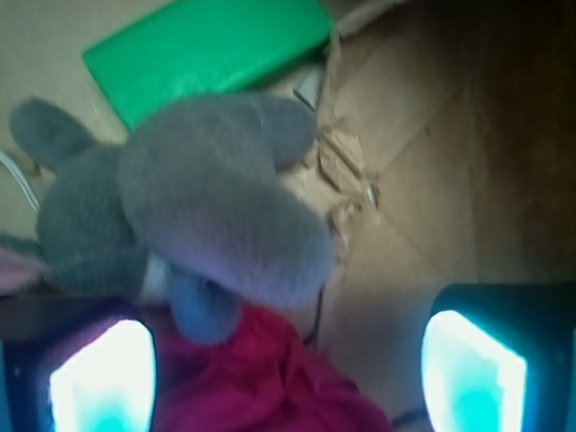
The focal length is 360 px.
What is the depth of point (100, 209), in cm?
6.9
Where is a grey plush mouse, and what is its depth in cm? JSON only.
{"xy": [178, 217], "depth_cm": 5.7}
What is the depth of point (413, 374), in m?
0.11
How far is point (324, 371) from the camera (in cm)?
7.9
